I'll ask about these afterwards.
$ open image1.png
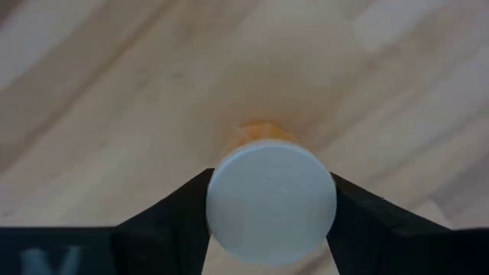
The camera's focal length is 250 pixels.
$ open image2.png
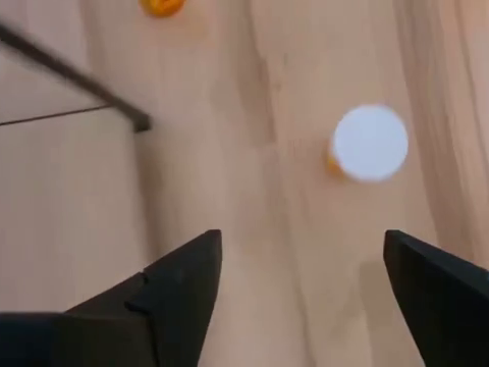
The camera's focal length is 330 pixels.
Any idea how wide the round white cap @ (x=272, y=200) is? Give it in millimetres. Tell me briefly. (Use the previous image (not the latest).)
The round white cap @ (x=272, y=200): about 43 mm.

